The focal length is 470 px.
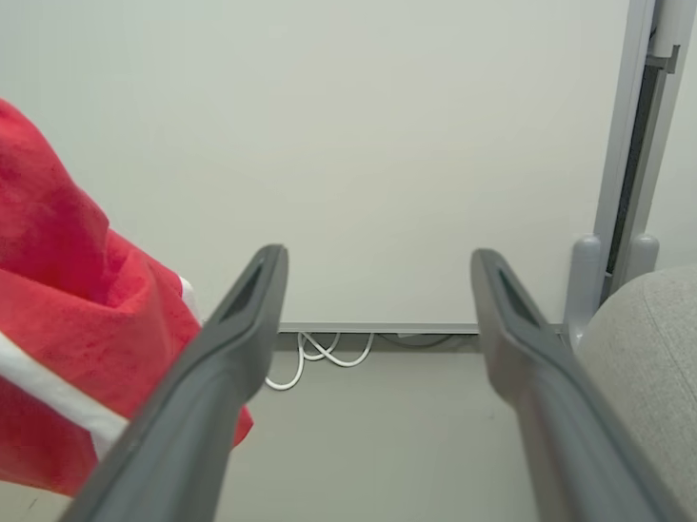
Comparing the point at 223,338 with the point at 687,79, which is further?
the point at 687,79

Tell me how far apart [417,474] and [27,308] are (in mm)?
587

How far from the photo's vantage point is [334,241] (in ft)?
2.364

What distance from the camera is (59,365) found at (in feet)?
0.509

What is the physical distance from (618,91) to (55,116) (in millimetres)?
771

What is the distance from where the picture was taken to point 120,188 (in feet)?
2.382

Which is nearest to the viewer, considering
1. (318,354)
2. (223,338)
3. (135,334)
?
(223,338)

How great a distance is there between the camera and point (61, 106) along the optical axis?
2.205ft

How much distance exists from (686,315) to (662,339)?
3.0 cm

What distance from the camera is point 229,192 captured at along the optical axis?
2.307 feet

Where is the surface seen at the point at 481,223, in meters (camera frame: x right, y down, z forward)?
(0.194, -0.054, 0.671)

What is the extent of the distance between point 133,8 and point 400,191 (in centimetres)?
41.8

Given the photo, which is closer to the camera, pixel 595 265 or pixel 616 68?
pixel 616 68

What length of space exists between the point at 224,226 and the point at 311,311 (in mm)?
199

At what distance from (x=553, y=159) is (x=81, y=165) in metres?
0.685

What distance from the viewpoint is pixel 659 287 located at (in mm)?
384

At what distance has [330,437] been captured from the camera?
2.298 ft

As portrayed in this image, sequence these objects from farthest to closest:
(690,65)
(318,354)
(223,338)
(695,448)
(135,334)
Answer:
(318,354), (690,65), (695,448), (135,334), (223,338)

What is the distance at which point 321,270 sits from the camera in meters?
0.750

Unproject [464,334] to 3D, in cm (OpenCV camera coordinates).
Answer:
(21.4, 13.7, 86.4)

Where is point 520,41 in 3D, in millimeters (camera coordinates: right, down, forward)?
(208, -268, 541)

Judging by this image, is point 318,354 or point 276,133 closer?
point 276,133

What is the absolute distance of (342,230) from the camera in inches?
27.89
